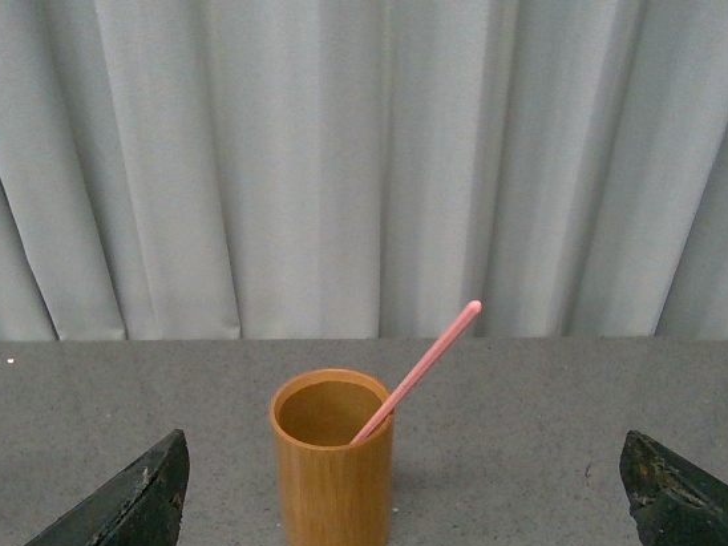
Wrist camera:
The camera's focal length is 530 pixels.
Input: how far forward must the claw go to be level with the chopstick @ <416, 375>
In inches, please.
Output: 7.1 inches
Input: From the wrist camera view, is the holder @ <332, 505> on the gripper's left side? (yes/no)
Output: yes
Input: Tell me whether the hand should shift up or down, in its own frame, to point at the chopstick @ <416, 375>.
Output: down
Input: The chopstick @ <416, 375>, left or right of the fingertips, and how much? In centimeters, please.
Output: right by 3.1 centimeters
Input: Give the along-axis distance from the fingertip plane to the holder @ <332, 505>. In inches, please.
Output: 6.2 inches
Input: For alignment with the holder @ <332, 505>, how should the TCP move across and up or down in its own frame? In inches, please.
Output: left by 0.8 inches and down by 7.8 inches
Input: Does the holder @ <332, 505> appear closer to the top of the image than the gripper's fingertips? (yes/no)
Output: no
